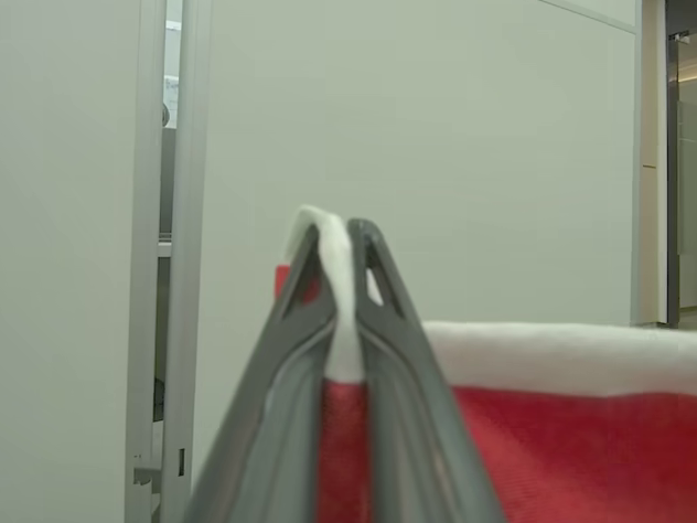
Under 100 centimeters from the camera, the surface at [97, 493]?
Yes.

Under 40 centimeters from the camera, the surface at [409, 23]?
No.

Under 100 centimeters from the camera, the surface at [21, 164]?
Yes.

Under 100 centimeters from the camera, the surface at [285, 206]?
Yes.

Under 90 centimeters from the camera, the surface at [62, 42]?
Yes.

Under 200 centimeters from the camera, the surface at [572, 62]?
Yes.

